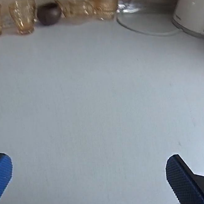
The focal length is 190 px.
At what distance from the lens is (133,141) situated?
11.64 inches

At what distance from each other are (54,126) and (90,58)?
0.629ft

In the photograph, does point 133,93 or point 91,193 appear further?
point 133,93

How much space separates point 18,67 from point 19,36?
0.477ft

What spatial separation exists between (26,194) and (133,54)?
375 mm

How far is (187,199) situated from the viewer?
81mm

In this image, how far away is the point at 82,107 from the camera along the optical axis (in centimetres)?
33.3

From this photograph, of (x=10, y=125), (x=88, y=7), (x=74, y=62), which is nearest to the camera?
(x=10, y=125)

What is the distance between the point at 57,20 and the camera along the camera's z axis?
1.685ft

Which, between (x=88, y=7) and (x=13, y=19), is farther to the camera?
(x=88, y=7)

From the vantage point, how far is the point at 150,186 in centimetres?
24.8

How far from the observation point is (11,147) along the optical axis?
0.882 feet

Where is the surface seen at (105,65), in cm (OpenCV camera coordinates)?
(0.9, -8.1, 41.4)

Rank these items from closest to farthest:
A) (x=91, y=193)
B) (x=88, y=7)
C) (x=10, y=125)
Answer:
(x=91, y=193)
(x=10, y=125)
(x=88, y=7)

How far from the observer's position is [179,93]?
0.38 meters

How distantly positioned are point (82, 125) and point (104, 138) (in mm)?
43

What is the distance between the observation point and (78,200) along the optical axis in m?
0.23

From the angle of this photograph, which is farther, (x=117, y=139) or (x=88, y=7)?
(x=88, y=7)

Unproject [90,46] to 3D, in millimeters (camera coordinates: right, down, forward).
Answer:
(-27, -135, 455)

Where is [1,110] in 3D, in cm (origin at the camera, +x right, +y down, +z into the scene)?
(-18.1, 1.4, 31.3)

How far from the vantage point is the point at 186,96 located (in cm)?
37.2

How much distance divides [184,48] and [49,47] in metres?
0.37

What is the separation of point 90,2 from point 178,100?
0.38m
